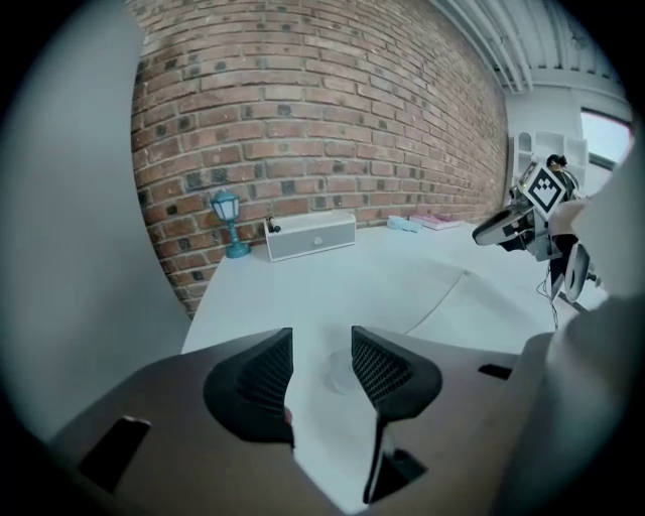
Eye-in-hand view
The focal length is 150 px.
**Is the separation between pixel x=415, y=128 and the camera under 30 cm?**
No.

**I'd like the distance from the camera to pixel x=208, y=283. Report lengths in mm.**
The depth is 466 mm.

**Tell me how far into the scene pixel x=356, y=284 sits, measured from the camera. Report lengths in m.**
Around 0.278 m.

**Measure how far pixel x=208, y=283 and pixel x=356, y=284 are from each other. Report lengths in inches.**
Close to 19.8 in.

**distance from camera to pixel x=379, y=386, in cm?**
Roughly 6.4 cm.

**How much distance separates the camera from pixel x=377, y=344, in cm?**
6.8 cm, roughly.

